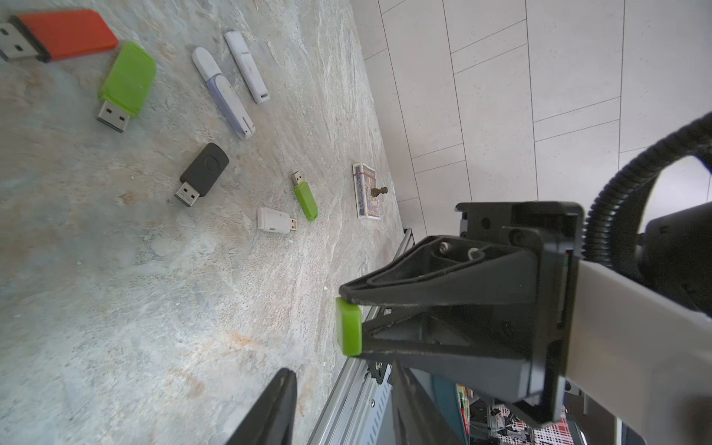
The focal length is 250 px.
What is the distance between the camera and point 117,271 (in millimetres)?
135

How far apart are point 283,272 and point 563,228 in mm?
213

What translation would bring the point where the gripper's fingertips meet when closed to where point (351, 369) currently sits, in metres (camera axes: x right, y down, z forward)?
(0.007, 0.117, 0.230)

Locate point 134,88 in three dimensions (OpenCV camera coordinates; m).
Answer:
(-0.125, -0.081, 0.147)

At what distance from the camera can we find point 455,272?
110 millimetres

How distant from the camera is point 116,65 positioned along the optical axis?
0.141 meters

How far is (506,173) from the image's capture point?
56.7 cm

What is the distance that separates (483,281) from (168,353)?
180 mm

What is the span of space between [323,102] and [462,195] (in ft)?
1.392

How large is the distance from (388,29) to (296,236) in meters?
0.515

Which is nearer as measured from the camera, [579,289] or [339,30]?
[579,289]

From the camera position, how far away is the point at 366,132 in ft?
1.617

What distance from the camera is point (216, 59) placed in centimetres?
20.8

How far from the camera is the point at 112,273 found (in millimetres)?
133

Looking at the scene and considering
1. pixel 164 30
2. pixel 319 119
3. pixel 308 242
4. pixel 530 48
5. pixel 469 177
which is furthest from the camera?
pixel 469 177

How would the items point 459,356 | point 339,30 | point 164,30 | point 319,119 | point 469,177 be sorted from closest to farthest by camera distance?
point 459,356 → point 164,30 → point 319,119 → point 339,30 → point 469,177

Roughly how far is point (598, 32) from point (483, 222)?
1.872 ft

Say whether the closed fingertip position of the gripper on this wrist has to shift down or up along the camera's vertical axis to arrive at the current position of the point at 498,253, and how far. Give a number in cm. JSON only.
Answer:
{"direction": "up", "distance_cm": 4.1}

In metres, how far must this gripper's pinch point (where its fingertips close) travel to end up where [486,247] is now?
0.086

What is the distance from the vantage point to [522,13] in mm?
458

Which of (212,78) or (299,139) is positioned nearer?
(212,78)

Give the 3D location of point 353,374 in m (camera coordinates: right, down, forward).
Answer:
(0.011, 0.174, 0.329)

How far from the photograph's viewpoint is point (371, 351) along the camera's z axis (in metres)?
0.109

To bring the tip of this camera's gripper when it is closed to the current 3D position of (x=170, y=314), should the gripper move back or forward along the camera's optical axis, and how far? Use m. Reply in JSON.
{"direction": "forward", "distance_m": 0.059}

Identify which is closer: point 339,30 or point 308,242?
point 308,242

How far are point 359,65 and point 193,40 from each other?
1.275 feet

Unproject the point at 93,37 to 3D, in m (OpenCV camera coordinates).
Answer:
(-0.135, -0.099, 0.133)
